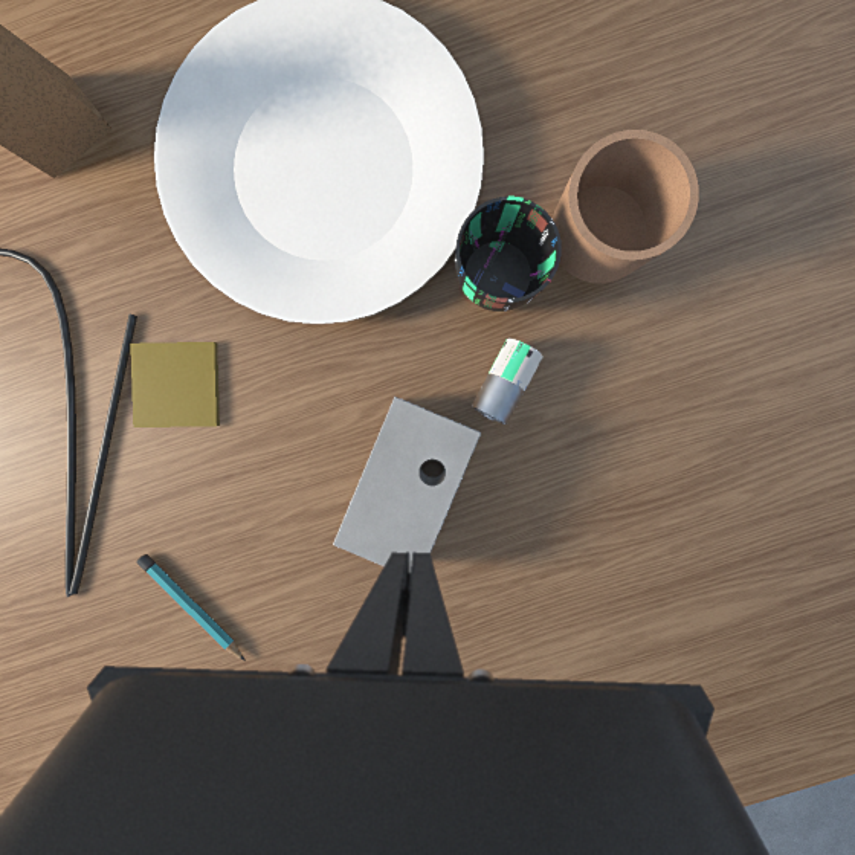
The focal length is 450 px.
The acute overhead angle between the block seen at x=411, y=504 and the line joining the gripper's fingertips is 68°.
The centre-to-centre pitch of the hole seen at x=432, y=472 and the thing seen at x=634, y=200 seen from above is 7.6 inches.
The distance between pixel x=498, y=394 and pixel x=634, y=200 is 6.3 inches.
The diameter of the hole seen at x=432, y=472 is 0.6 inches.
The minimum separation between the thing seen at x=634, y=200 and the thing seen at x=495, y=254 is 0.4 inches.
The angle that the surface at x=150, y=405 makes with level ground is 0°.
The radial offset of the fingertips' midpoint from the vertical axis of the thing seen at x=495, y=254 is 5.9 inches.
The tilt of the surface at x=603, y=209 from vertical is 90°.
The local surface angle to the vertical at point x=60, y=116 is 0°.
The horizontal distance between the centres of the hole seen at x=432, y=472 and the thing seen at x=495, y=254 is 5.3 inches.
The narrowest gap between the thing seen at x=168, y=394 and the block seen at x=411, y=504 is 4.2 inches.
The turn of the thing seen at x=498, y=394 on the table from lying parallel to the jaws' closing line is 63°.
